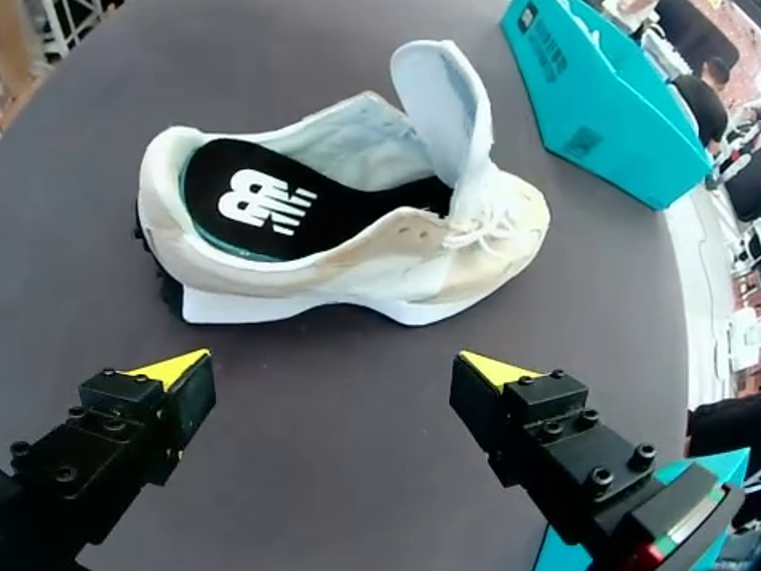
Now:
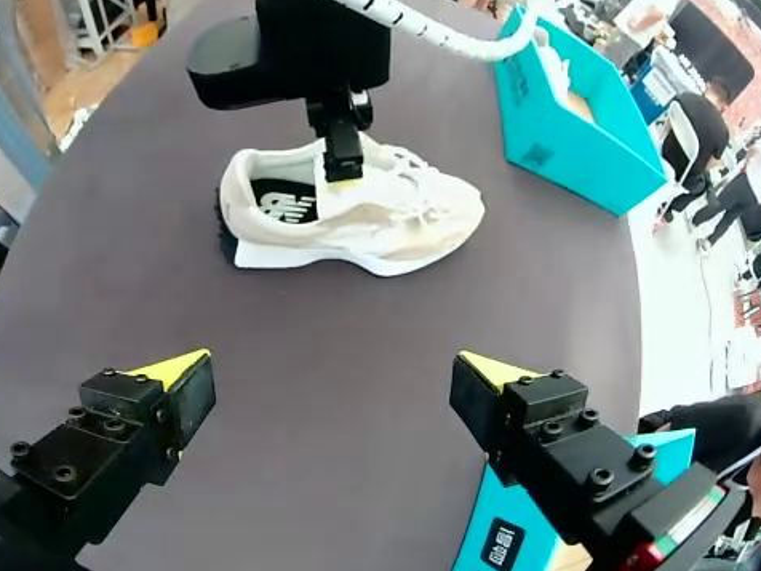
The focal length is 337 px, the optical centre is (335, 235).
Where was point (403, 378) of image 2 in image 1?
[451, 463]
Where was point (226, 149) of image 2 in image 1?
hidden
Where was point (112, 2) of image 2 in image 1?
[79, 3]
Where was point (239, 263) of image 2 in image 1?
[190, 317]
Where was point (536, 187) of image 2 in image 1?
[580, 181]
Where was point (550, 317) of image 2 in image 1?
[612, 344]
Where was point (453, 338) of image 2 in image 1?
hidden
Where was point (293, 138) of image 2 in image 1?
[270, 123]
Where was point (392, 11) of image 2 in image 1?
moved
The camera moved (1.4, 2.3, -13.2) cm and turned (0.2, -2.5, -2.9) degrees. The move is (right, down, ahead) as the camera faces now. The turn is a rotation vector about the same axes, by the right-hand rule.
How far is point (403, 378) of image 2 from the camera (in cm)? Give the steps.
Match in image 1: (451, 463)
Lens distortion: too large to triangulate
Depth by eye ≈ 31.9 cm
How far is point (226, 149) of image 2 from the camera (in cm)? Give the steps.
Match in image 1: hidden, so can't triangulate
Depth by eye ≈ 40.4 cm
